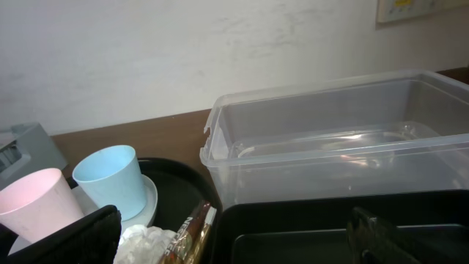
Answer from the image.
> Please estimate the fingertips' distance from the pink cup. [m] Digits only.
0.275
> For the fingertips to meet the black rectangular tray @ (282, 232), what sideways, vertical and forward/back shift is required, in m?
0.057 right, 0.148 down and 0.129 forward
